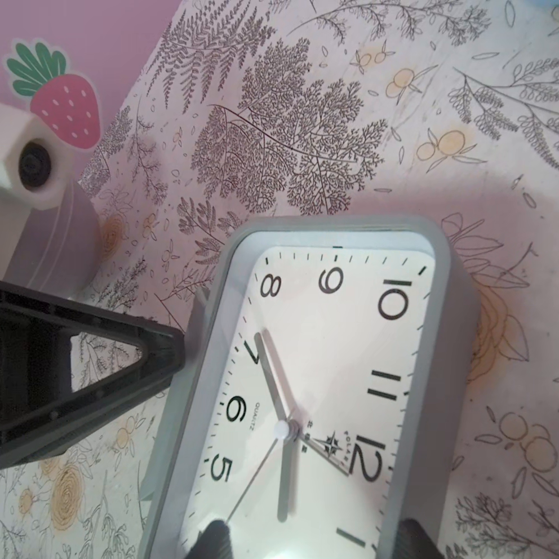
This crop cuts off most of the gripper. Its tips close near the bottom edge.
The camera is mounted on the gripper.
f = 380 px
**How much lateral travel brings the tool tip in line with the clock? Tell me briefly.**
Maybe 0.2 centimeters left.

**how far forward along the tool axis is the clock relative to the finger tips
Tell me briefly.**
About 4.5 centimeters.

